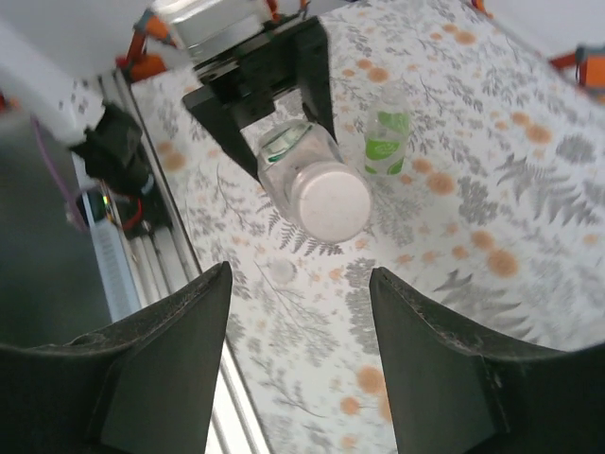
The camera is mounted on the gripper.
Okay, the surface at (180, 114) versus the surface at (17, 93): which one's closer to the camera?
The surface at (17, 93).
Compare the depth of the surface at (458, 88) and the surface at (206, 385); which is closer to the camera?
The surface at (206, 385).
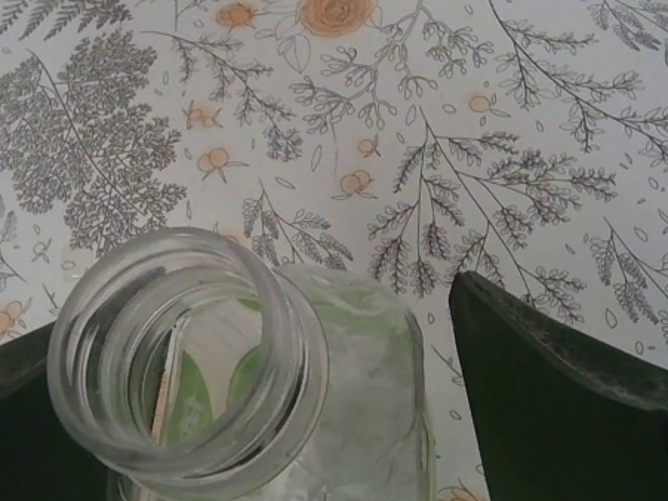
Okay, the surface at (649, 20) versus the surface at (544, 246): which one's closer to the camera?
The surface at (544, 246).
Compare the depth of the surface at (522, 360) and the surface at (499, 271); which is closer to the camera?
The surface at (522, 360).
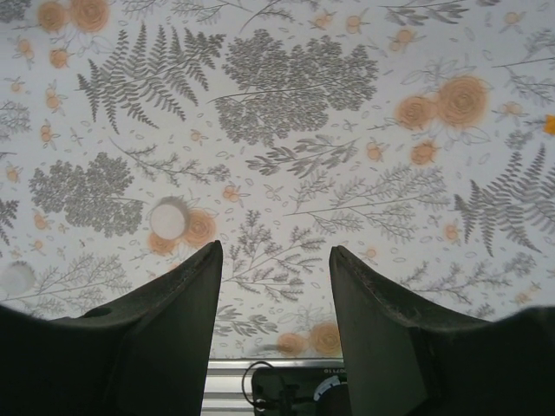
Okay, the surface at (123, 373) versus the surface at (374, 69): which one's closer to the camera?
The surface at (123, 373).
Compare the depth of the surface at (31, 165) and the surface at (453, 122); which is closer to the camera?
The surface at (453, 122).
